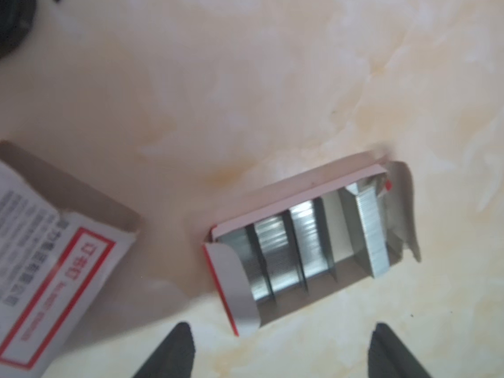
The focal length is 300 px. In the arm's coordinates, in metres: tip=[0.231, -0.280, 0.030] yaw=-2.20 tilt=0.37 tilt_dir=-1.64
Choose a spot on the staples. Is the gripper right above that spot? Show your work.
Staples: pixel (303, 245)
Going straight down, the gripper lands at: (259, 299)
Gap right in the image: about 0.018 m
Gap up in the image: about 0.017 m
Image right, in the arm's axes = (cos(yaw), sin(yaw)) = (cos(-2.20), sin(-2.20)) = (-0.589, -0.808)
Image up, in the arm's axes = (-sin(yaw), cos(yaw)) = (0.808, -0.589)
Move = gap right * image right + gap up * image up = 0.018 * (-0.589, -0.808) + 0.017 * (0.808, -0.589) = (0.003, -0.025) m
Goal = tip + move = (0.231, -0.280) + (0.003, -0.025) = (0.234, -0.305) m
Length of the move = sqrt(0.003^2 + (-0.025)^2) = 0.025 m
Lined up (within 0.02 m)? 0.025 >= 0.02, so no
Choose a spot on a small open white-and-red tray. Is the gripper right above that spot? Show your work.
Small open white-and-red tray: pixel (228, 282)
Going straight down, the gripper lands at: (259, 299)
Gap right in the image: about -0.010 m
Gap up in the image: about 0.009 m
Image right, in the arm's axes = (cos(yaw), sin(yaw)) = (cos(-2.20), sin(-2.20)) = (-0.589, -0.808)
Image up, in the arm's axes = (-sin(yaw), cos(yaw)) = (0.808, -0.589)
Move = gap right * image right + gap up * image up = -0.010 * (-0.589, -0.808) + 0.009 * (0.808, -0.589) = (0.013, 0.003) m
Goal = tip + move = (0.231, -0.280) + (0.013, 0.003) = (0.244, -0.277) m
Length of the move = sqrt(0.013^2 + 0.003^2) = 0.013 m
Lined up (within 0.02 m)? 0.013 < 0.02, so yes
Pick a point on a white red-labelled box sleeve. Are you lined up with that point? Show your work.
White red-labelled box sleeve: pixel (2, 273)
Going straight down, the gripper lands at: (259, 299)
Gap right in the image: about -0.069 m
Gap up in the image: about 0.030 m
Image right, in the arm's axes = (cos(yaw), sin(yaw)) = (cos(-2.20), sin(-2.20)) = (-0.589, -0.808)
Image up, in the arm's axes = (-sin(yaw), cos(yaw)) = (0.808, -0.589)
Move = gap right * image right + gap up * image up = -0.069 * (-0.589, -0.808) + 0.030 * (0.808, -0.589) = (0.065, 0.038) m
Goal = tip + move = (0.231, -0.280) + (0.065, 0.038) = (0.296, -0.242) m
Length of the move = sqrt(0.065^2 + 0.038^2) = 0.075 m
Lined up (within 0.02 m)? 0.075 >= 0.02, so no
